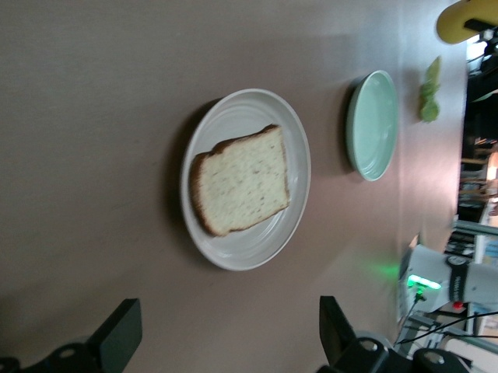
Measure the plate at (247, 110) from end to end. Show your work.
Real span: about 19.4 cm
Edge pixels: (245, 89), (245, 270)
Apparent span = 270 - 89 = 181 px
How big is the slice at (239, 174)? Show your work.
Real span: about 10.2 cm
Edge pixels: (227, 139), (256, 223)
Apparent span = sqrt((256 - 227)^2 + (223 - 139)^2) = 89 px
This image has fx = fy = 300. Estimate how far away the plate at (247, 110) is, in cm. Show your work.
Distance from the camera = focal length * real span / apparent span = 300 * 19.4 / 181 = 32.2 cm
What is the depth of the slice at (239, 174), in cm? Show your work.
Distance from the camera = focal length * real span / apparent span = 300 * 10.2 / 89 = 34.4 cm
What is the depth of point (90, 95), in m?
0.224
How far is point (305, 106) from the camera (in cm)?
42.8
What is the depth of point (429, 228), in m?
1.065
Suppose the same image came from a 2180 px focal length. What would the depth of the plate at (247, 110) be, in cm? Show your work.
Distance from the camera = focal length * real span / apparent span = 2180 * 19.4 / 181 = 233.7 cm
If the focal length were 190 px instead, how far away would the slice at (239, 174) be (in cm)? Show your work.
Distance from the camera = focal length * real span / apparent span = 190 * 10.2 / 89 = 21.8 cm
